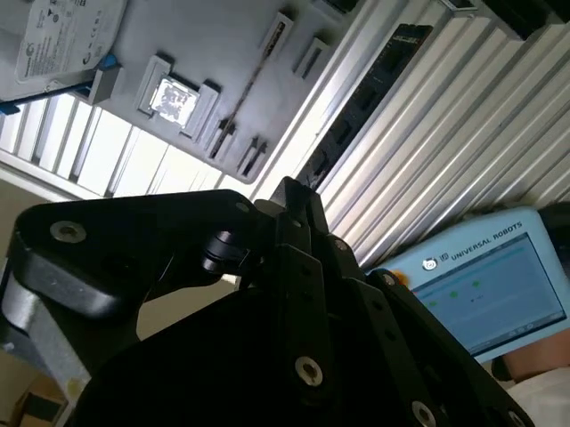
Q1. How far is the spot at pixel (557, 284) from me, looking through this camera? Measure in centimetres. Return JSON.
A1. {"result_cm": 41.4}

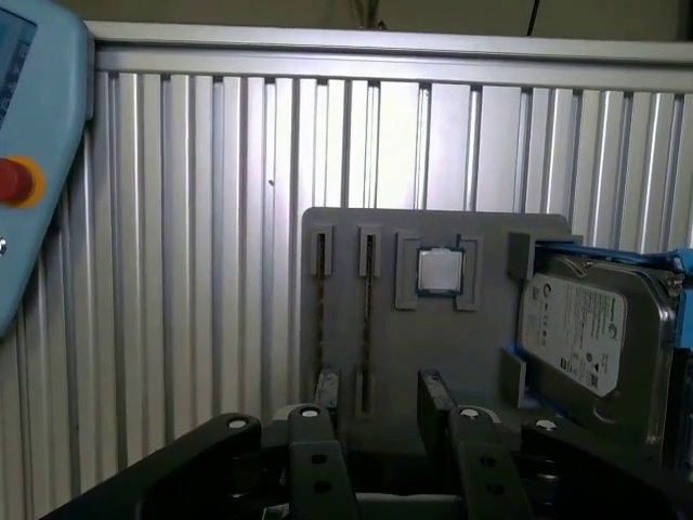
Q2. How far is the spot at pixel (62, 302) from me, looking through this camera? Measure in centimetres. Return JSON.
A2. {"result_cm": 34.0}

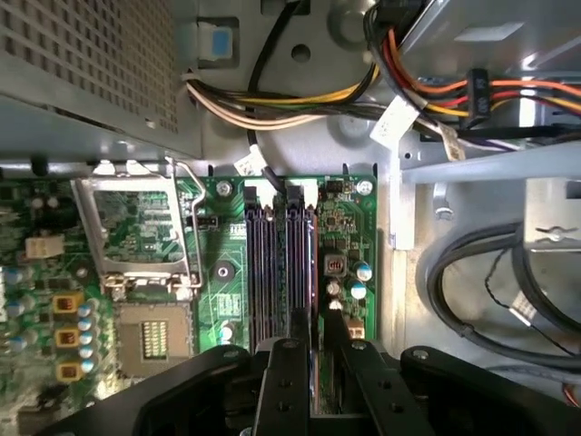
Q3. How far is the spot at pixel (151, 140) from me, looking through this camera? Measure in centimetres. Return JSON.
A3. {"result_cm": 12.3}

